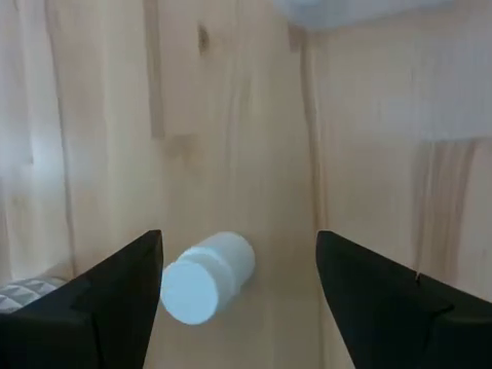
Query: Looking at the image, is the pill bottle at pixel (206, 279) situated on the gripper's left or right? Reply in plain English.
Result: Aligning the TCP with the pill bottle at pixel (206, 279) requires a shift to the left.
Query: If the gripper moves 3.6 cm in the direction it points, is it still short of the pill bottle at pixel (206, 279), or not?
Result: Yes.
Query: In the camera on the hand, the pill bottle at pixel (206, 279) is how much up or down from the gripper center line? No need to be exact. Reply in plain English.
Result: In the tool frame, the up-or-down offset from the tool line to the pill bottle at pixel (206, 279) is 5 cm down.
